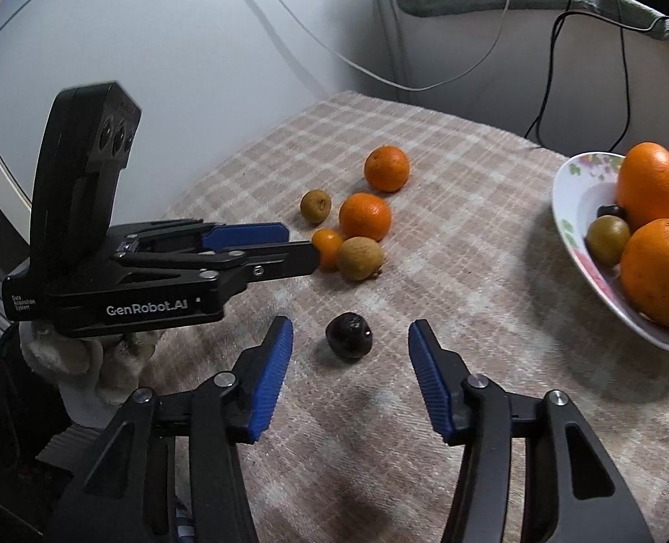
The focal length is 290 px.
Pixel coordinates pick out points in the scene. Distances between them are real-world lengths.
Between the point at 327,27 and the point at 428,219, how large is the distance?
367mm

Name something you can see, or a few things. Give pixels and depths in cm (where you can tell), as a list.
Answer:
- dark plum (349, 336): 14.1 cm
- white flowered bowl (574, 201): 14.5 cm
- greenish fruit (608, 238)

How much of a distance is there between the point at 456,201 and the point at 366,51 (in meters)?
0.38

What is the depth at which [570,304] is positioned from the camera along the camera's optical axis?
0.13 meters

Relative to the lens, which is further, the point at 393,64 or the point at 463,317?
the point at 393,64

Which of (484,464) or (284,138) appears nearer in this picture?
(484,464)

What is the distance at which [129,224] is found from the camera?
0.17 m

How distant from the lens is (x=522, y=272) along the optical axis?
0.506 feet

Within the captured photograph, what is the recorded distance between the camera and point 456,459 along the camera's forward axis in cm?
10.6

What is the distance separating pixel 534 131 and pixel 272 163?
14.86 inches

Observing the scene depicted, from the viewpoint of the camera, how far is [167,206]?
342 mm

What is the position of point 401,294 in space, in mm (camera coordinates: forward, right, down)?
(173, 41, 14)

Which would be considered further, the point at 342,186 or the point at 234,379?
the point at 342,186

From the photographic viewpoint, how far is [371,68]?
417 mm

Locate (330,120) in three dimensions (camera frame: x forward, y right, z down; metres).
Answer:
(0.343, -0.007, -0.200)

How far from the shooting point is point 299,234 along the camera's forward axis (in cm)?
22.8

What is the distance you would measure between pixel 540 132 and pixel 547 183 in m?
0.21

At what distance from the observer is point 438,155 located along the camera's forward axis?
0.24 metres
